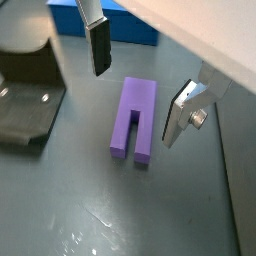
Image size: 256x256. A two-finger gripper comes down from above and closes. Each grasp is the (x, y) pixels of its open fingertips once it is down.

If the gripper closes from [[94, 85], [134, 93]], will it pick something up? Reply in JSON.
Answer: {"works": false, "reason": "finger_hits_object"}

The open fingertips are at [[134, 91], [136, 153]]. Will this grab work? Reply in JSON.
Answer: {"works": false, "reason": "too_narrow"}

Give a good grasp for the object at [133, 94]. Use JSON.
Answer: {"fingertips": [[112, 114], [160, 124]]}

